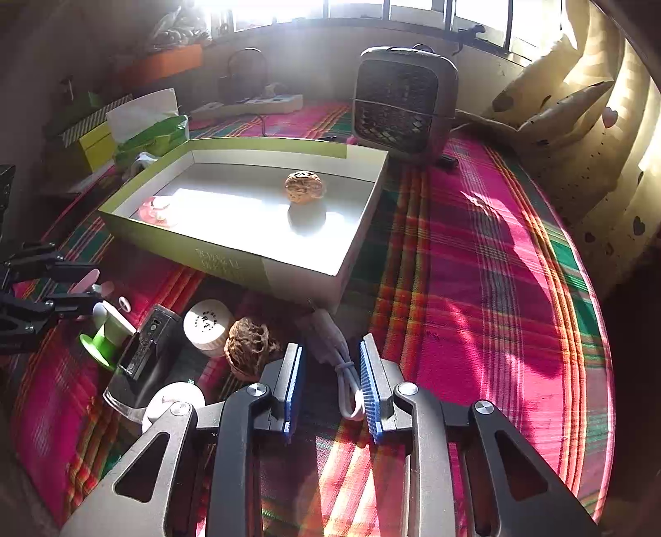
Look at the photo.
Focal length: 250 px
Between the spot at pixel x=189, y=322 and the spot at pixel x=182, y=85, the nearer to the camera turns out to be the spot at pixel x=189, y=322.
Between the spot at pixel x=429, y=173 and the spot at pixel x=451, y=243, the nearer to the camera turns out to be the spot at pixel x=451, y=243.
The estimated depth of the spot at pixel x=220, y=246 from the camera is 0.125m.
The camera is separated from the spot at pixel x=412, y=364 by 0.121m.
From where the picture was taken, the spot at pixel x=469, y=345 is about 0.126m away.
